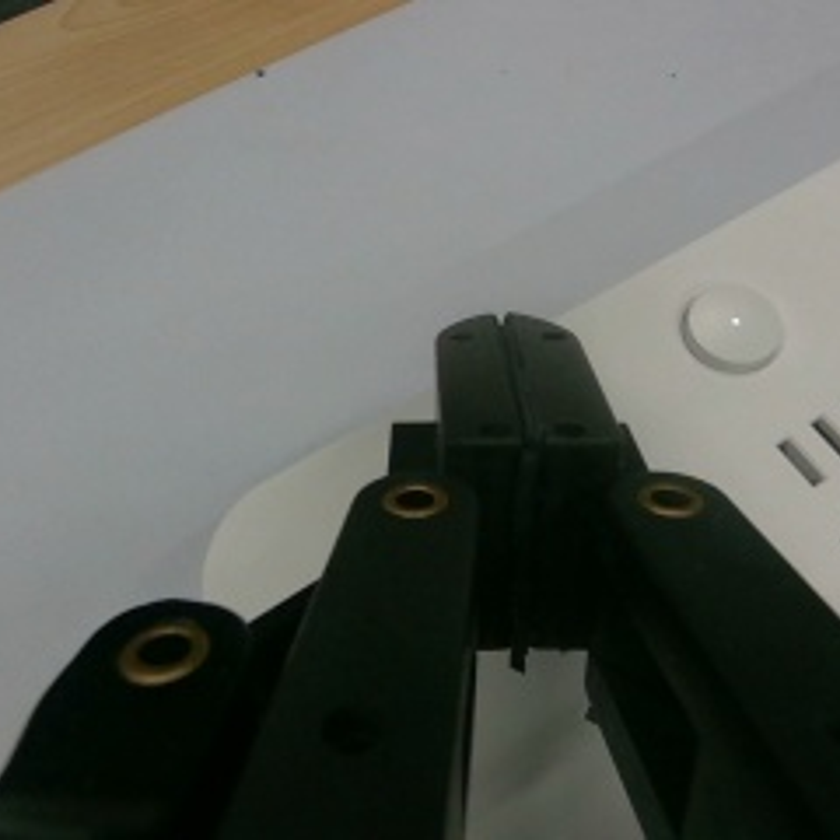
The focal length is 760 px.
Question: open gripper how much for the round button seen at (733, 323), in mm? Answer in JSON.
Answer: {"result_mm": 15}

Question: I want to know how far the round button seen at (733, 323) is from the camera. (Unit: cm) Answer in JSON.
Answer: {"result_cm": 11.5}

